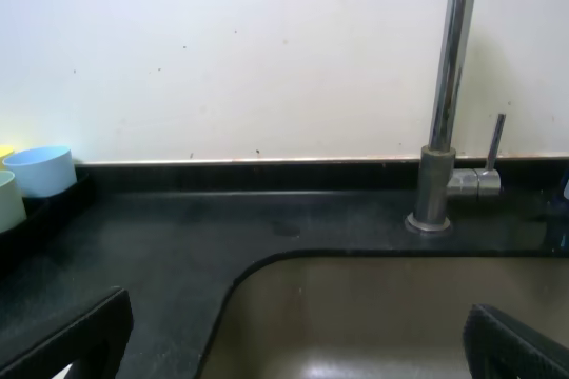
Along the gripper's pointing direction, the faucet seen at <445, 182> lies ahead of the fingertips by 11.3 in.
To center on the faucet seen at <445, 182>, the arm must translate right.
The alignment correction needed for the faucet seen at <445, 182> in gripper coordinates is 6.4 in right and 4.0 in down.
